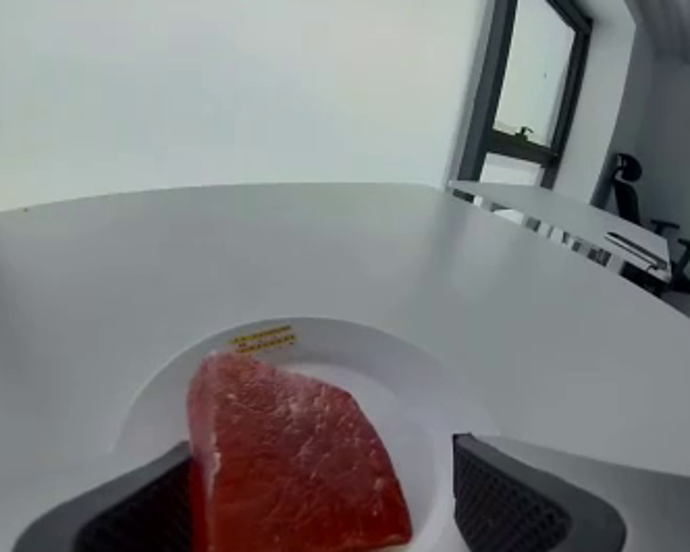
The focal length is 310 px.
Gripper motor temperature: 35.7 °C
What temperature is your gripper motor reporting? My gripper motor is reporting 35.7 °C.
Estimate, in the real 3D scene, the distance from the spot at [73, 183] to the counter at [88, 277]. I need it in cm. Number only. 58.4
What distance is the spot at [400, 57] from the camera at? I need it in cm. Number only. 90.6
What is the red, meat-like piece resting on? A white plate.
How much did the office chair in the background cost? I can't tell the chair's price from a photo.
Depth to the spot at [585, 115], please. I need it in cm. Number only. 150.2
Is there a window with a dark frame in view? Yes, there is a dark-framed window at the upper right.
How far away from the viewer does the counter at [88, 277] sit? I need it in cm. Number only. 21.5
